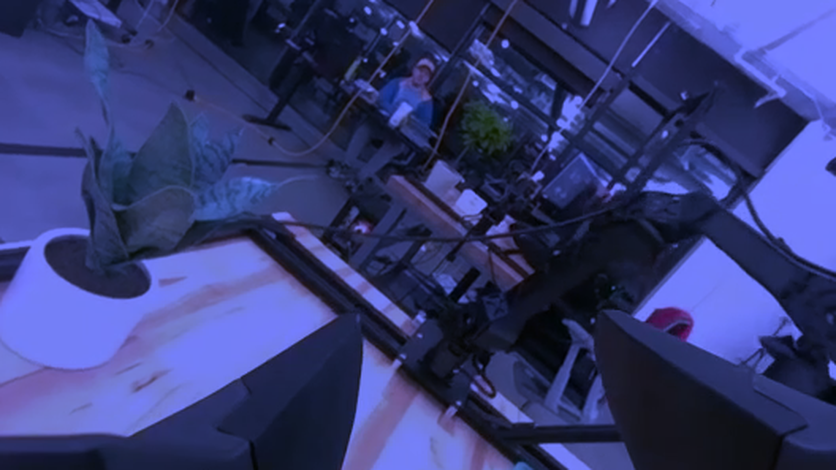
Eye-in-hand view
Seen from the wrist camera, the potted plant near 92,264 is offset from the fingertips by 29 cm left.
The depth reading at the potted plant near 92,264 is 42 cm.
